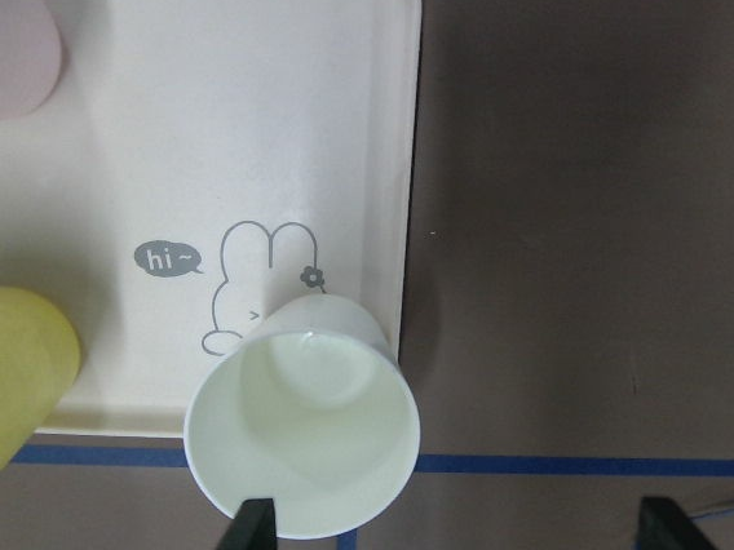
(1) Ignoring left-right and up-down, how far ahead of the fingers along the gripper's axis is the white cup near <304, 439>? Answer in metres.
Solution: 0.097m
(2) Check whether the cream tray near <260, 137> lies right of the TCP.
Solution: no
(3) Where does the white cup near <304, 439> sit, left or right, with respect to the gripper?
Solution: left
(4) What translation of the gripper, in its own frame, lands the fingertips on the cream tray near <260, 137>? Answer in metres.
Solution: 0.079m to the left, 0.112m up, 0.105m forward
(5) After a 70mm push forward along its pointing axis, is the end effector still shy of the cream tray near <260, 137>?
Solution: yes
